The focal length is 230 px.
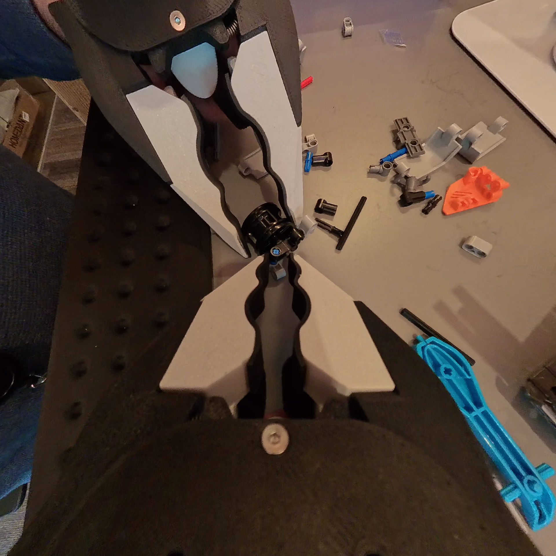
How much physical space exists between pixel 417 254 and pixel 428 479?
14.7 centimetres

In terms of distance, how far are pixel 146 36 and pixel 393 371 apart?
0.515 feet

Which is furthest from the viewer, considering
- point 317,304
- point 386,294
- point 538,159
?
point 538,159

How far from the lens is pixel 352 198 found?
179 mm

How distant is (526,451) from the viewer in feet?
0.407

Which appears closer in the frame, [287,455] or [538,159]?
[287,455]

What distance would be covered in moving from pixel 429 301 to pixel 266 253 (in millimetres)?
110

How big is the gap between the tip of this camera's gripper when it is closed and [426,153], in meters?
0.146

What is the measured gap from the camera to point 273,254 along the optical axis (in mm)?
144

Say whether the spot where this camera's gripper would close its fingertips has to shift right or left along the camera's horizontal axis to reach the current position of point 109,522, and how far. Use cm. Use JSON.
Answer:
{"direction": "left", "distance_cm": 2.9}

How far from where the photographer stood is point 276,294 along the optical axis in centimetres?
16.0

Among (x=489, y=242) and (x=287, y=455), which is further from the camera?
(x=489, y=242)

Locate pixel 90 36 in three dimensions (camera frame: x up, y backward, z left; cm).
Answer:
(9.9, -9.6, 7.7)

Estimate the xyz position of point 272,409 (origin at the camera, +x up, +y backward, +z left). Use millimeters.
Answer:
(-78, -139, 4)

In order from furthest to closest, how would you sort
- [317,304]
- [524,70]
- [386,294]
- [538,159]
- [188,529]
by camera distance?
[524,70], [538,159], [386,294], [317,304], [188,529]

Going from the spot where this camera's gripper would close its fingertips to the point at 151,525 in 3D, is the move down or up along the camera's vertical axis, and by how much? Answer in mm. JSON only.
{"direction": "down", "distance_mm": 56}

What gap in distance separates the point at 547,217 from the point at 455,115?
0.106 meters

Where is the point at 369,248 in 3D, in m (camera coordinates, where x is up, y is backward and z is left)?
(0.021, -0.166, -0.065)

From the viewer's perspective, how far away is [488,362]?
13.8 centimetres

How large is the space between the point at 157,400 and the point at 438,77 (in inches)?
12.25

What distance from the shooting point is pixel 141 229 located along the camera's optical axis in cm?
16.0

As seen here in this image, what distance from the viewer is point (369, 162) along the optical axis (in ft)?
0.615

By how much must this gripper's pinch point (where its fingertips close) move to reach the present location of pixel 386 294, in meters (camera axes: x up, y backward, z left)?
(-0.026, -0.002, -0.072)

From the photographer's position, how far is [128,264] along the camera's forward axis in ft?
0.499

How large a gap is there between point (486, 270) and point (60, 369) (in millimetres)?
271

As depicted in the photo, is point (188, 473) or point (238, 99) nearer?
point (188, 473)

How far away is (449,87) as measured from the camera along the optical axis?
0.205 metres
